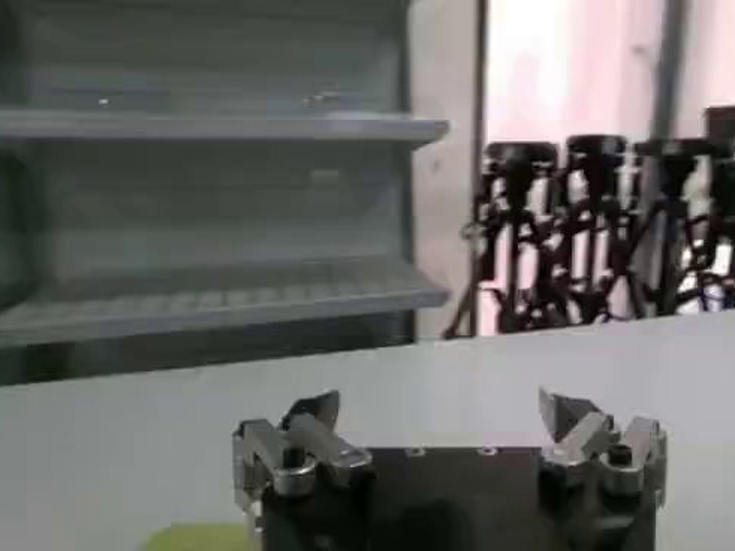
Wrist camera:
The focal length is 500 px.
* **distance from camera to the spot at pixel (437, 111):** 60.9 inches
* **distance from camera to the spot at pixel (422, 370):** 21.5 inches
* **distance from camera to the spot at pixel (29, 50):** 47.1 inches
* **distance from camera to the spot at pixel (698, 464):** 14.0 inches
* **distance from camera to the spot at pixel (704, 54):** 69.7 inches
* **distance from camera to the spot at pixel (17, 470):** 15.6 inches
